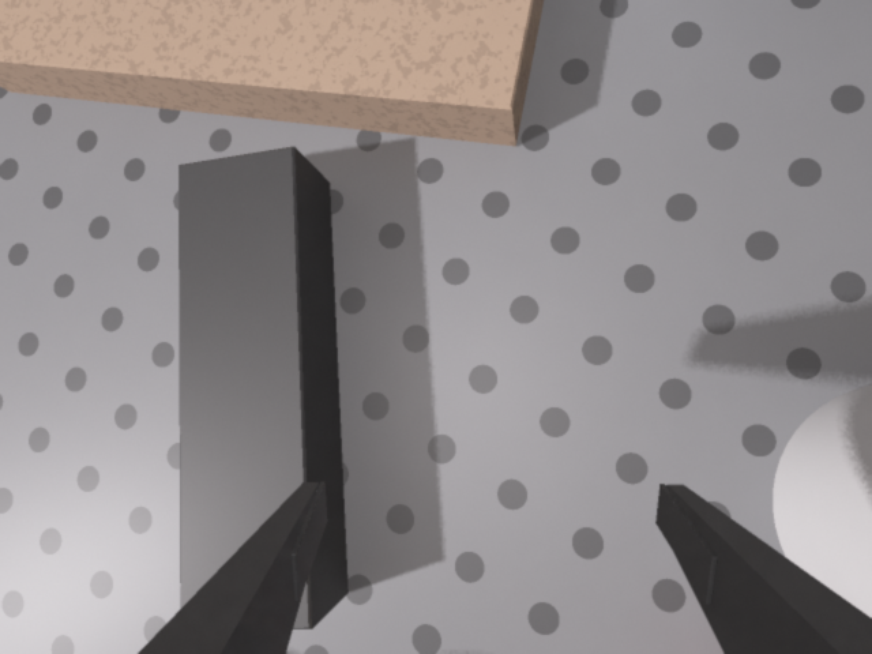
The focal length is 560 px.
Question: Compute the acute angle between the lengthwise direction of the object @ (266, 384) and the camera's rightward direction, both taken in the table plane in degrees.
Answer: 86

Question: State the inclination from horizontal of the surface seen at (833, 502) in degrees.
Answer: 90

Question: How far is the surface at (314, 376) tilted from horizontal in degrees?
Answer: 90

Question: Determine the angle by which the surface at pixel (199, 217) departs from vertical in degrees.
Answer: 90

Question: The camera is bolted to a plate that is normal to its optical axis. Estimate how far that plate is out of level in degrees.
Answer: 13

